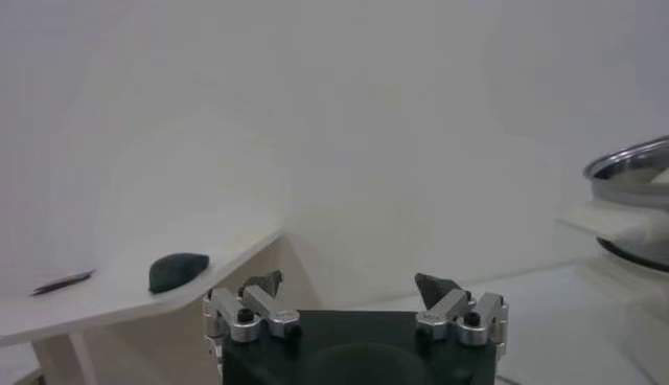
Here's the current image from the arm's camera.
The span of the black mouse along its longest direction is 9 centimeters.
